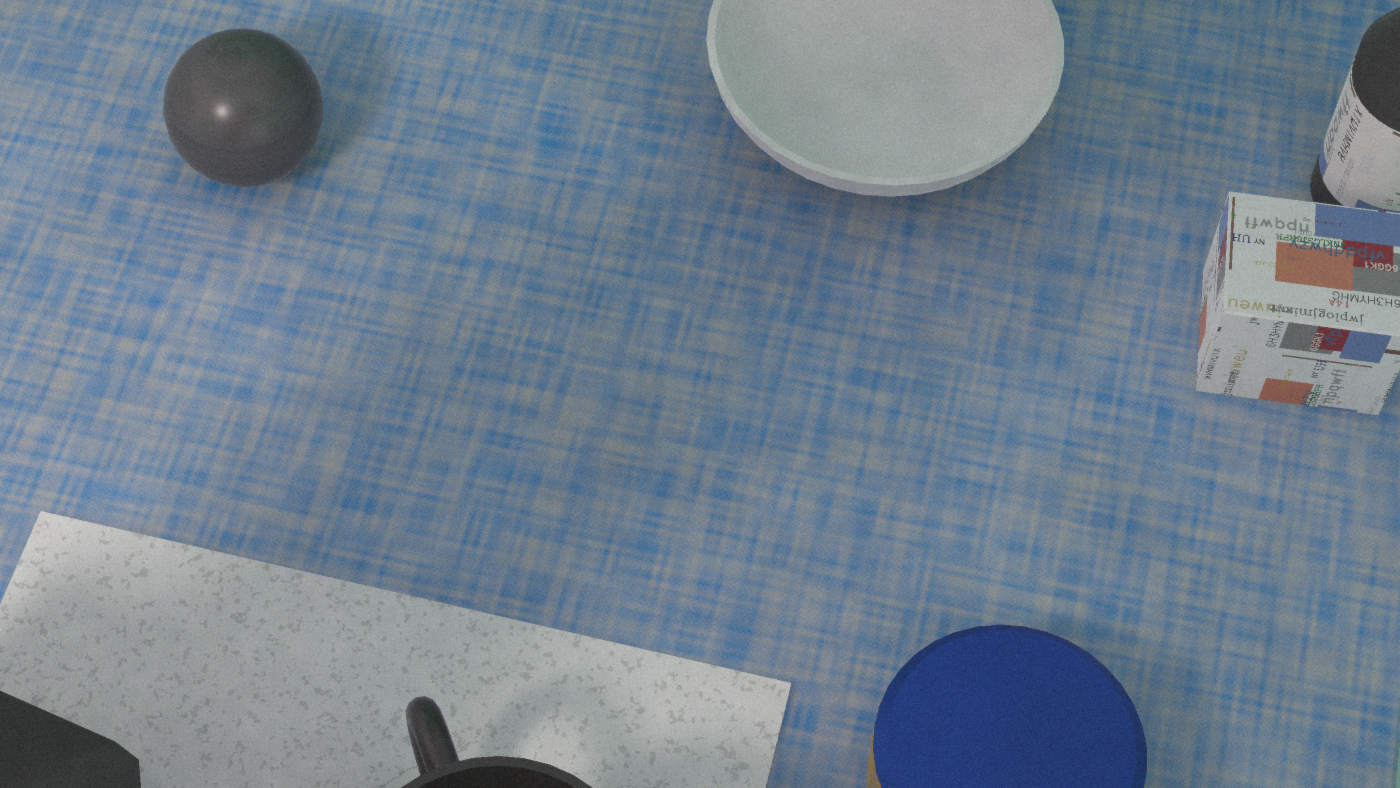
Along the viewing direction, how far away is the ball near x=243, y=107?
The ball near x=243, y=107 sits 891 mm from the camera.
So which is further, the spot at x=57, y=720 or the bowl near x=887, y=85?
As for the spot at x=57, y=720 and the bowl near x=887, y=85, the farther away is the bowl near x=887, y=85.
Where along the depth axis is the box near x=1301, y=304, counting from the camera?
From the viewpoint of this photo, the box near x=1301, y=304 is 855 mm away.
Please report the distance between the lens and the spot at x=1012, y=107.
The spot at x=1012, y=107 appears at a camera distance of 943 mm.
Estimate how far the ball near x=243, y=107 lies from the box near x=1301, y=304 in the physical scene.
The straight-line distance between the box near x=1301, y=304 and the ball near x=243, y=107 is 369 mm.
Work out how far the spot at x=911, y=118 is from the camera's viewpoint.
Looking through the camera, the spot at x=911, y=118 is about 952 mm away.
